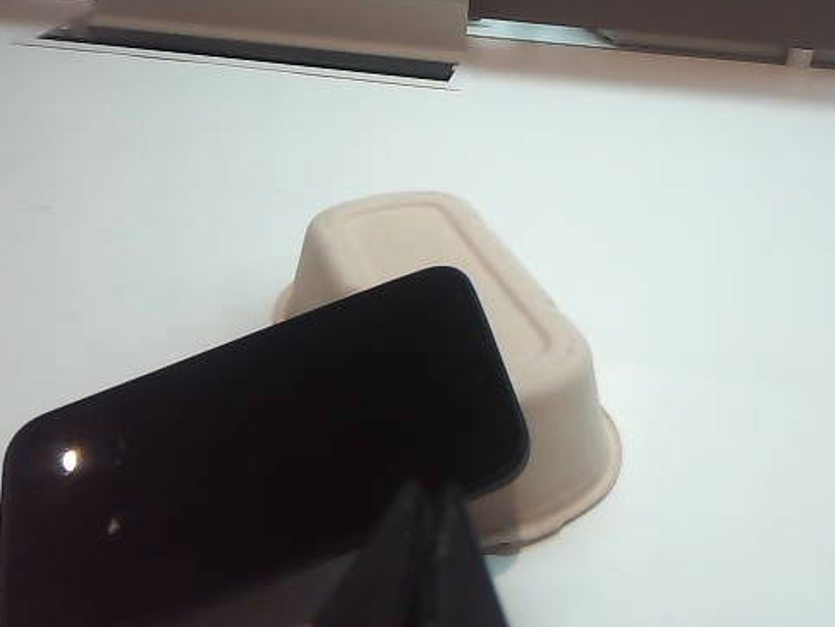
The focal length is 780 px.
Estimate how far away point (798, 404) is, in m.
0.340
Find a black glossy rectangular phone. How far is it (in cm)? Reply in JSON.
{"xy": [239, 464], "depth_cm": 24.3}
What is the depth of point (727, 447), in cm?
31.6
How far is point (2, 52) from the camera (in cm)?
66.9
